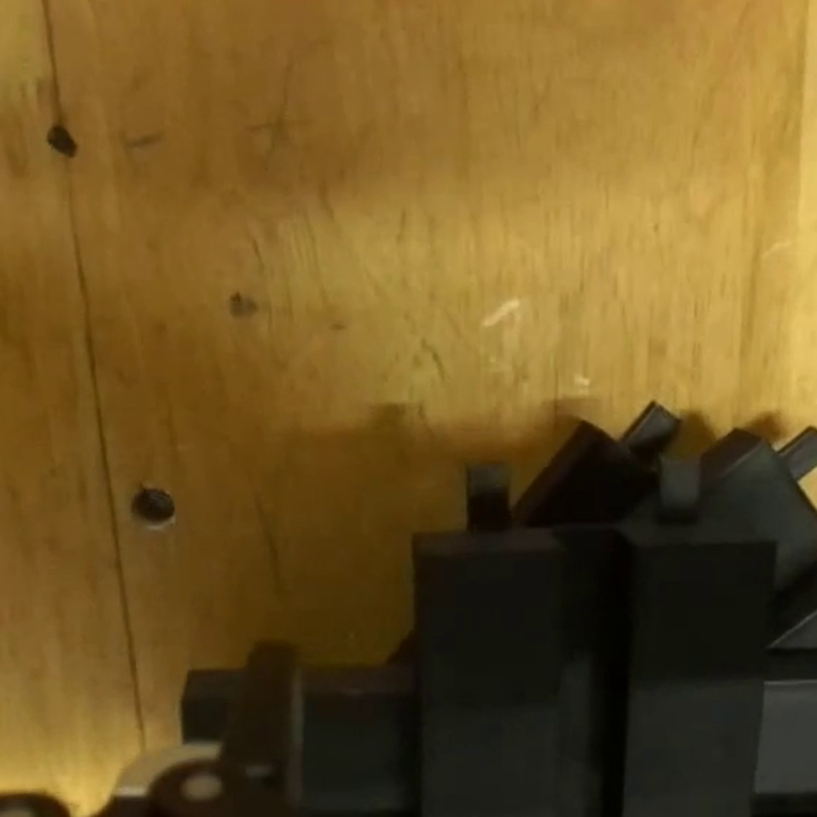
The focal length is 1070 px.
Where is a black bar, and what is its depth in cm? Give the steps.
Position in the image: (492, 581)
Opposite edges: (420, 727), (559, 727)
Apparent size = 559 - 420 = 139 px
Real size ≈ 2.5 cm
Distance = focal length * real size / apparent size = 1070 * 2.5 / 139 = 19.2 cm
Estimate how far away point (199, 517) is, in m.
0.239
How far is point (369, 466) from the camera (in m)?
0.239
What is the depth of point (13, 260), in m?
0.221
